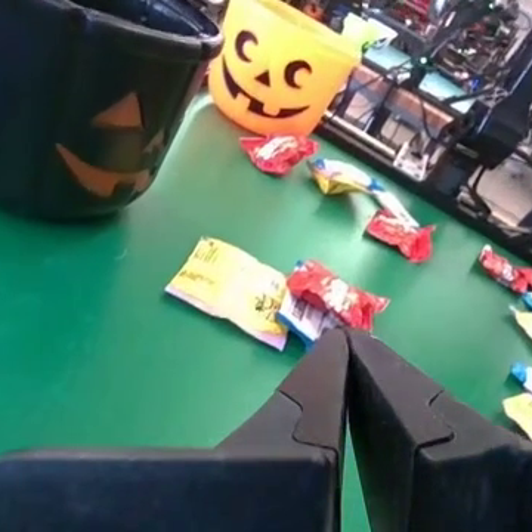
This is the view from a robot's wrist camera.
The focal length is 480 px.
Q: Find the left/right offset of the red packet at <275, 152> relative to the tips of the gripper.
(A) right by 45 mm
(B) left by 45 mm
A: B
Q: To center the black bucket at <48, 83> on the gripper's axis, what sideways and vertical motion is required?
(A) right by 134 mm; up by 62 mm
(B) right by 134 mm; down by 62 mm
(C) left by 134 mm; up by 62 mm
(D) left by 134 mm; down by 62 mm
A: C
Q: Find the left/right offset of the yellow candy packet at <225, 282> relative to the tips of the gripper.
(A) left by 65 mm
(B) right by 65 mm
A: A
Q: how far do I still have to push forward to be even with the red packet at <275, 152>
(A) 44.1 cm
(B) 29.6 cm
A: A
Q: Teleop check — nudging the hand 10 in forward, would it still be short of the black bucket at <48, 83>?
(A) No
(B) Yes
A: A
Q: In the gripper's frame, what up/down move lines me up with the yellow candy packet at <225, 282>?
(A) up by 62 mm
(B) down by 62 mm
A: B
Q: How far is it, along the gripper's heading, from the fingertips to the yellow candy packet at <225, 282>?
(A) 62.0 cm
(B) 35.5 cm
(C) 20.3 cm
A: C
